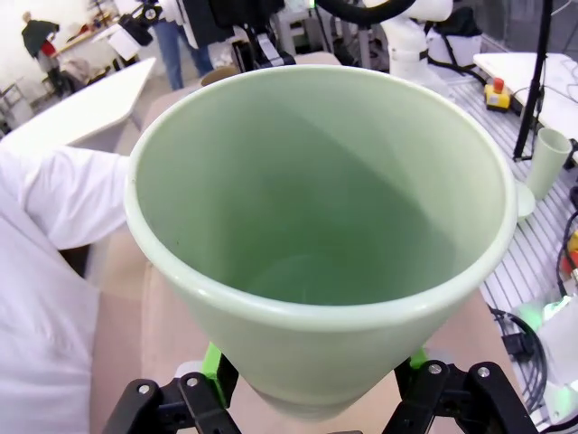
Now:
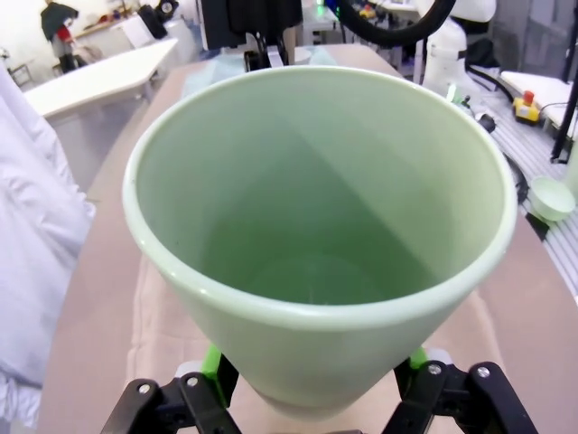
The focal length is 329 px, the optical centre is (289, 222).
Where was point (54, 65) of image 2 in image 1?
[43, 79]
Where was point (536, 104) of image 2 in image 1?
[508, 89]
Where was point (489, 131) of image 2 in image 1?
hidden
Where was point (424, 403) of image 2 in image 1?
on the gripper
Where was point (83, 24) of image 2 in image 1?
[66, 36]
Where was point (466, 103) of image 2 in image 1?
hidden
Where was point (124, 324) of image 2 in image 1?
[139, 362]
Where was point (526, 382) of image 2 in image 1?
hidden
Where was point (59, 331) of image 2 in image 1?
[93, 370]
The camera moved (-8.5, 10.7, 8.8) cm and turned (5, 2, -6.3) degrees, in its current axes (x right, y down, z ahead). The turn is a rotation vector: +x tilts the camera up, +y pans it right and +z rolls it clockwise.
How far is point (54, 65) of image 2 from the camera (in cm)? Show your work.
In image 1: (43, 79)
Lens distortion: too large to triangulate
Estimated depth ≈ 374.1 cm
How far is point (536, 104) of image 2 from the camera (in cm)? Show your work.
In image 1: (508, 89)
Lens distortion: too large to triangulate
Estimated depth ≈ 77.4 cm
